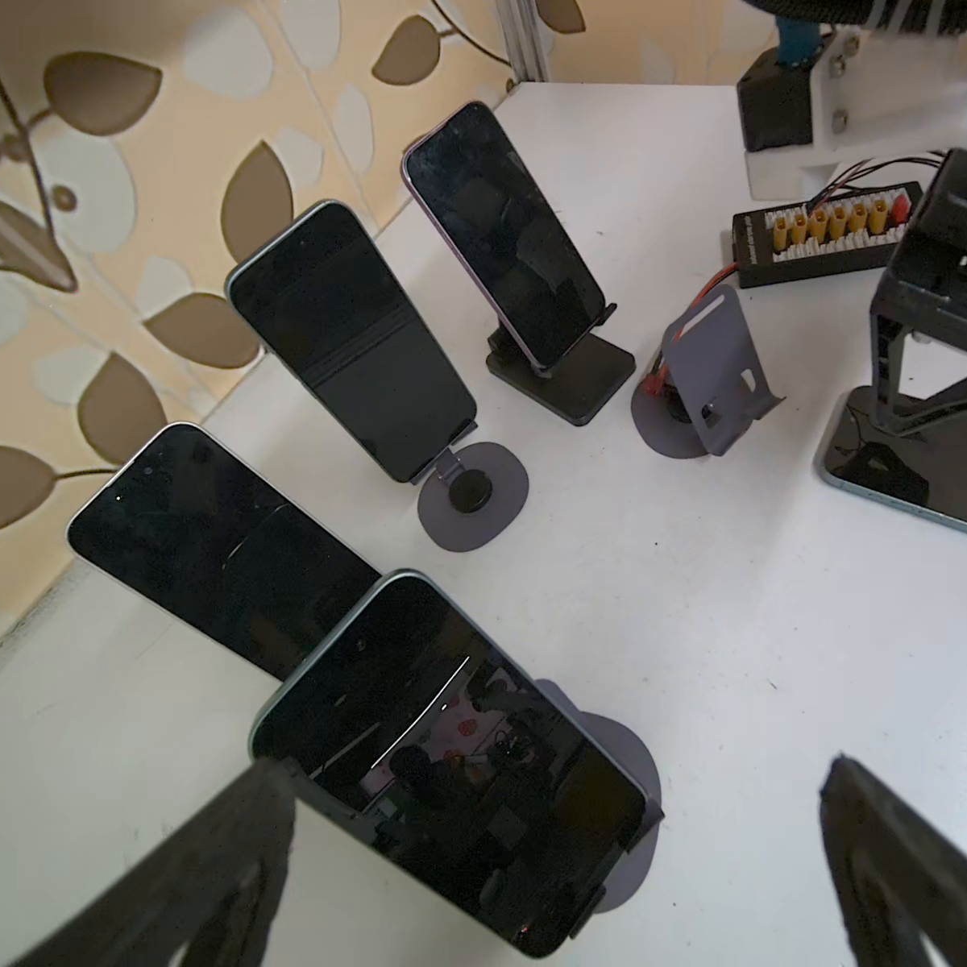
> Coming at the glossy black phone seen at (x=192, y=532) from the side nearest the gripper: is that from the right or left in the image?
right
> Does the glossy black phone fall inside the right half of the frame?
no
